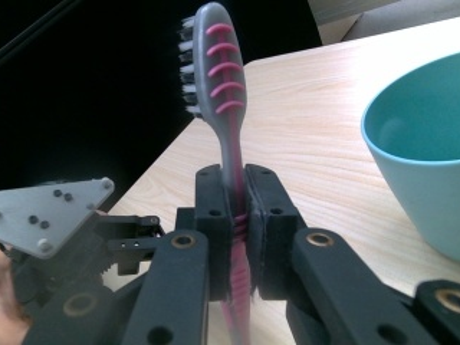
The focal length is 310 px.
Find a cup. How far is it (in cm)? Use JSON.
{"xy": [434, 125], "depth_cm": 20.3}
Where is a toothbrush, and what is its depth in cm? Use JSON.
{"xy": [213, 78], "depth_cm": 8.4}
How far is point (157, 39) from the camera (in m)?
1.397
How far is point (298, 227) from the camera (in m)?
0.080
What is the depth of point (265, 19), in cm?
136.0
